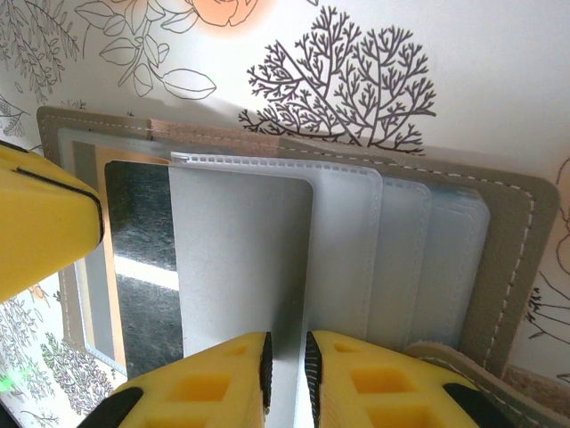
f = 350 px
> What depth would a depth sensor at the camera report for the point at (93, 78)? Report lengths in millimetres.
approximately 119 mm
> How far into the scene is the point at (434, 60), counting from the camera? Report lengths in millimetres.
approximately 68 mm
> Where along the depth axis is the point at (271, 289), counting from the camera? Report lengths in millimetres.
approximately 94 mm
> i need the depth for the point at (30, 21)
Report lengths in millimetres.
approximately 129 mm
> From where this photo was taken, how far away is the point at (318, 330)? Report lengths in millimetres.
approximately 88 mm
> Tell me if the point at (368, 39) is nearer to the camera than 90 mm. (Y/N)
Y
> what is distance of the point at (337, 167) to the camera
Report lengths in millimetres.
approximately 79 mm
